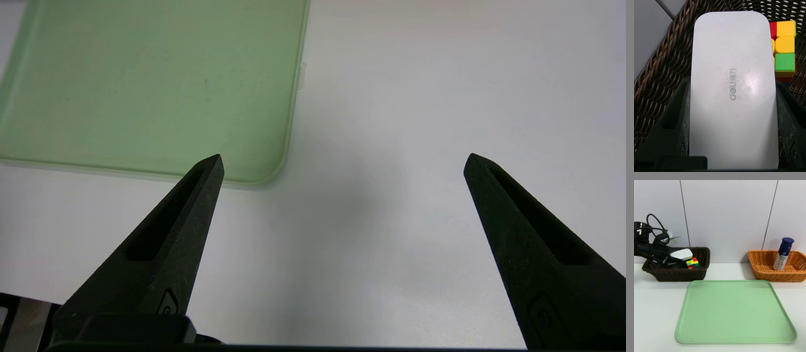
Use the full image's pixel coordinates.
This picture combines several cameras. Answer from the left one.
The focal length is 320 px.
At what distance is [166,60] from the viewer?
0.369 metres

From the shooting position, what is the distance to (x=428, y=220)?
0.282 m

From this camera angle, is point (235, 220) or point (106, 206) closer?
point (235, 220)

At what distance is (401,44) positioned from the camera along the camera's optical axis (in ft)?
1.065

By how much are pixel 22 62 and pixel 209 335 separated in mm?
427

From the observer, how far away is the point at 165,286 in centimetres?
7.3

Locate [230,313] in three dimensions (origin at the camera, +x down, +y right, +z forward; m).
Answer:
(0.126, -0.079, 0.294)

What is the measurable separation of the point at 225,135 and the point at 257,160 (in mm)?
47

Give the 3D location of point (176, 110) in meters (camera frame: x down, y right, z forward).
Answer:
(-0.075, -0.155, 0.351)

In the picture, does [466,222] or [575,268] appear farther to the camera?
[466,222]

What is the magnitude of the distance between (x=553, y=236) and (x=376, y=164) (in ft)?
0.729

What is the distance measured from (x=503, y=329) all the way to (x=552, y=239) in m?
0.222

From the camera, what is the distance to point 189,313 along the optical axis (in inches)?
11.86

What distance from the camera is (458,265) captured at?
0.884ft

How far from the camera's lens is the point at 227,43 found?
35.9cm

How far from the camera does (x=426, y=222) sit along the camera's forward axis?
28.2 centimetres

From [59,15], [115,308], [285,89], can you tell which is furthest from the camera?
[59,15]
